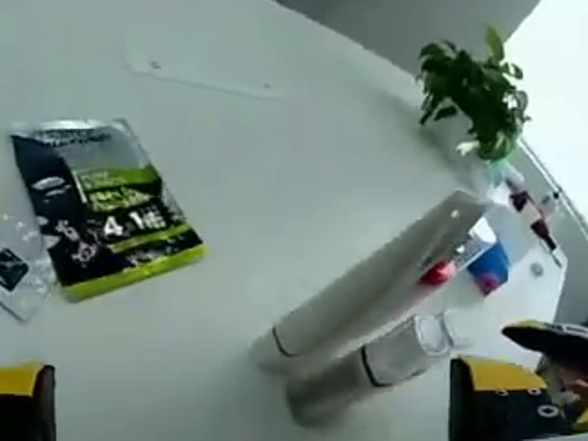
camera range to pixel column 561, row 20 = 70.4 inches
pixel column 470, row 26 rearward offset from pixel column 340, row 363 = 77.3 inches
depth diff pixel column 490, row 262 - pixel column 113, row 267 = 13.3 inches
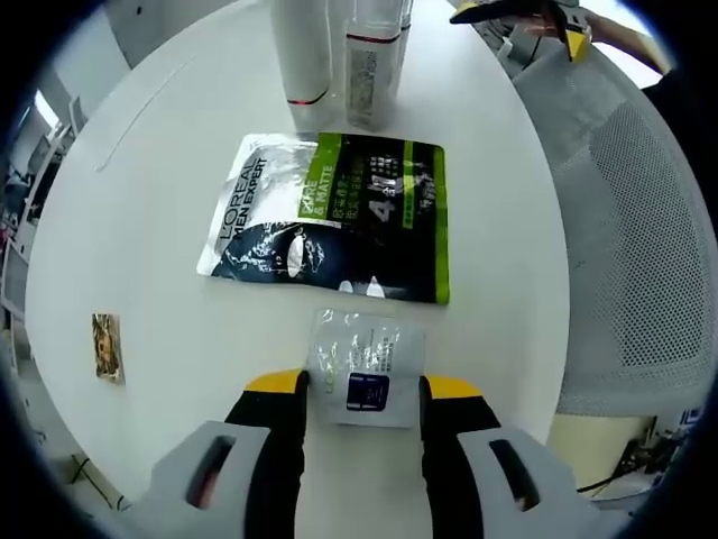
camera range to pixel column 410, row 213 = 5.7 inches
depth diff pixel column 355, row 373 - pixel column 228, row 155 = -1.2 inches
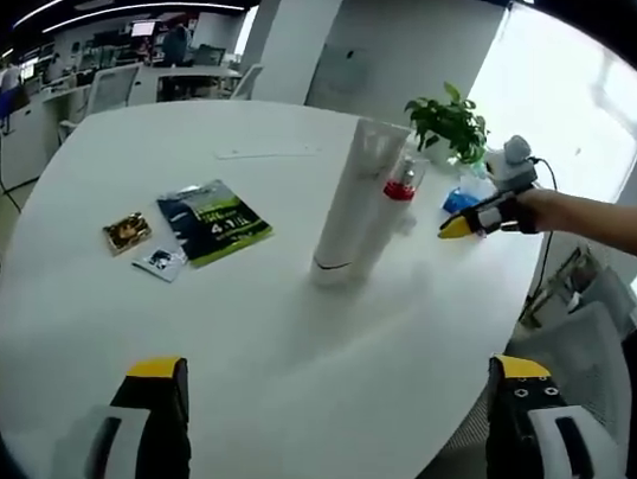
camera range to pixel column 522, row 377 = 2.5 inches
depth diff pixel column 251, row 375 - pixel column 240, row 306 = -2.0 inches
